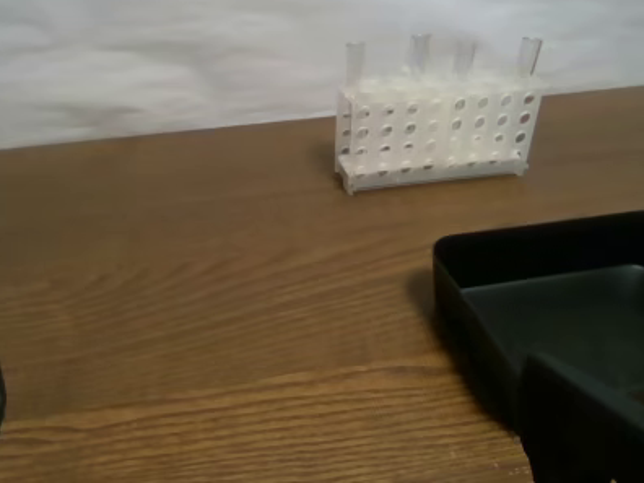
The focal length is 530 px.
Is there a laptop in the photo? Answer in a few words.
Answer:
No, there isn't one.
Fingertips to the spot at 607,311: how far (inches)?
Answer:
13.5 inches
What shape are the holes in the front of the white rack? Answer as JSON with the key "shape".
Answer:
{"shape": "round"}
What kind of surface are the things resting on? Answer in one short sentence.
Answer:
They are resting on a brown wood-grain tabletop.
